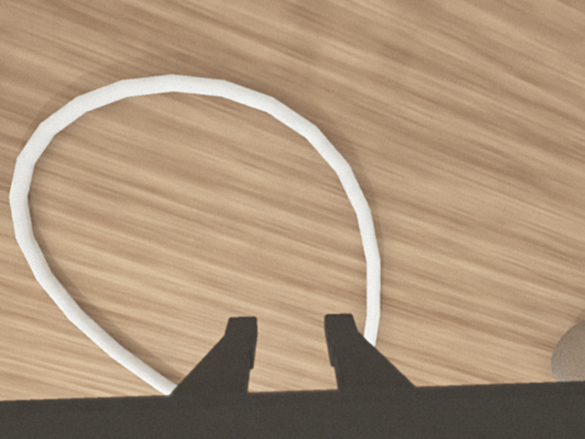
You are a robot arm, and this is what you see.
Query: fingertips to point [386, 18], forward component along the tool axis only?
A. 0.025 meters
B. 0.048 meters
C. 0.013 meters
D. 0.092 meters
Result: B.
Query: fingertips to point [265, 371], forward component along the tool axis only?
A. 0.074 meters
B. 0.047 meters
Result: B.
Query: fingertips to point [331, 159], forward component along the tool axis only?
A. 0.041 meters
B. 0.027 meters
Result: A.
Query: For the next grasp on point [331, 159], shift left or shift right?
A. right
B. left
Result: A.
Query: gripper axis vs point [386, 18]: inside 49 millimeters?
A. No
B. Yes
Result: A.
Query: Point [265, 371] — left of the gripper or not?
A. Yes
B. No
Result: A.
